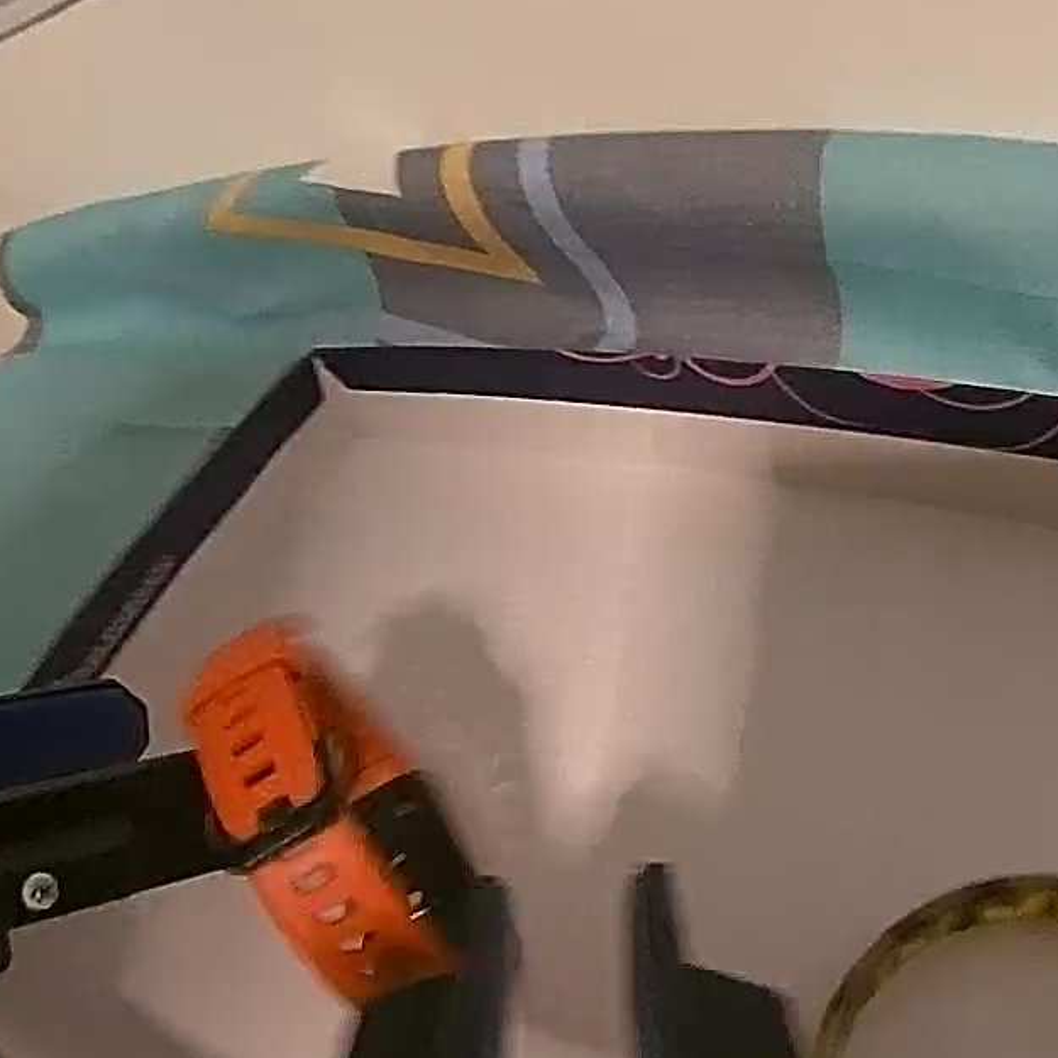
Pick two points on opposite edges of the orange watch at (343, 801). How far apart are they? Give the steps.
Real size ≈ 2.6 cm
Opposite edges: (248, 874), (403, 756)
Size in the image = √((403 - 248)² + (874 - 756)²) = 195 px
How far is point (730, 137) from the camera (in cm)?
24.7
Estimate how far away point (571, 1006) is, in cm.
16.1
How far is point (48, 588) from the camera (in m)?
0.292
